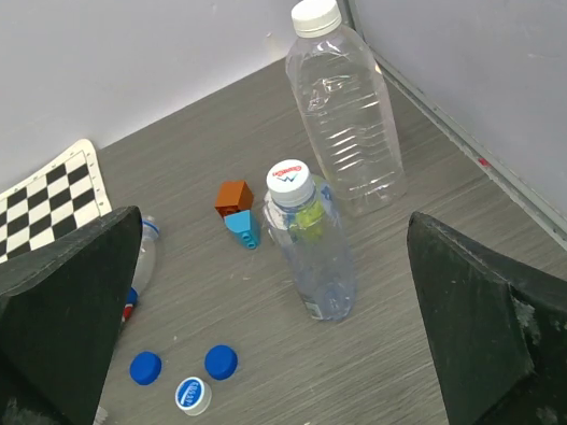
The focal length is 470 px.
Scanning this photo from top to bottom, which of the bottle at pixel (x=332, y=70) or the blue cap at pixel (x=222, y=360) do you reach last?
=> the blue cap
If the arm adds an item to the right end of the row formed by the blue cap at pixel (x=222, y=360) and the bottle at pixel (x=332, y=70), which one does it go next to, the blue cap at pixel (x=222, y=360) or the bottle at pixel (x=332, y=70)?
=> the bottle
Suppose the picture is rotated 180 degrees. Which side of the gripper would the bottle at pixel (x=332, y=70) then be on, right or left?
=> left
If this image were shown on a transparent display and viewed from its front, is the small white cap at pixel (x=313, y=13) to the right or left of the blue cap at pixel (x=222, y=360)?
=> right
